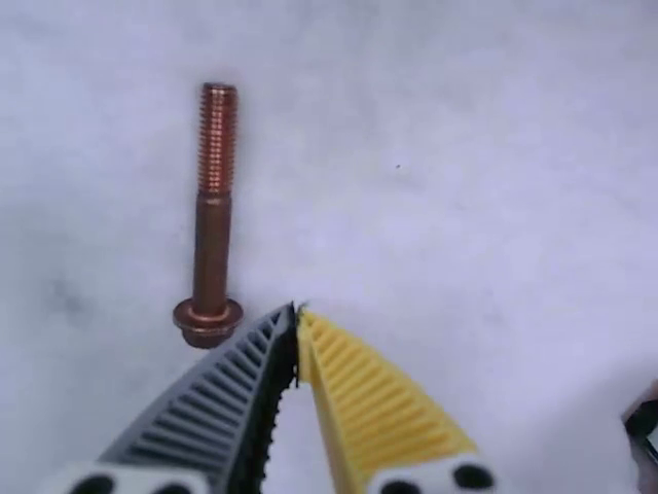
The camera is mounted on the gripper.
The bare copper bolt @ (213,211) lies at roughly 12.7 cm from the camera.
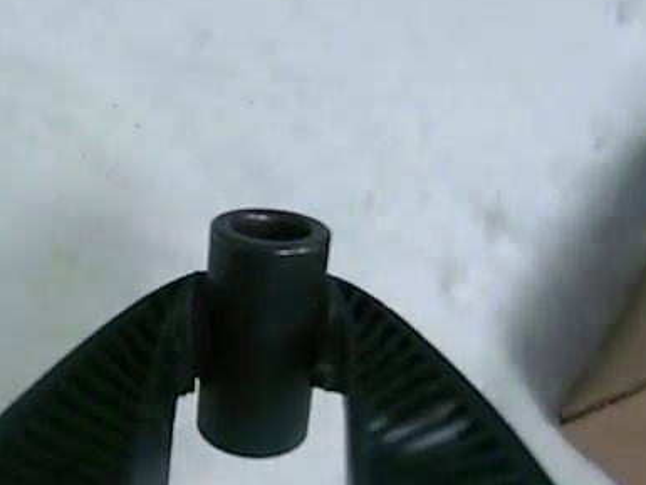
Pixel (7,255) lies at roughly 20.7 cm from the camera.
